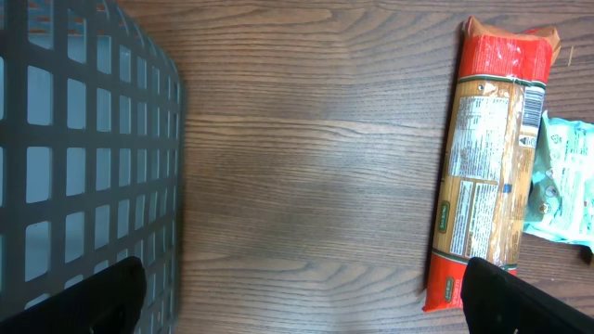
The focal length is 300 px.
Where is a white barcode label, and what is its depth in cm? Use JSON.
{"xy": [535, 92], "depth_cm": 28.7}
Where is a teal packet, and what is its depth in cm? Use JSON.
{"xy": [560, 212], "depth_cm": 29.1}
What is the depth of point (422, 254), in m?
0.335
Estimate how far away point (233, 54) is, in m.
0.343
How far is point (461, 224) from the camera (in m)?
0.296
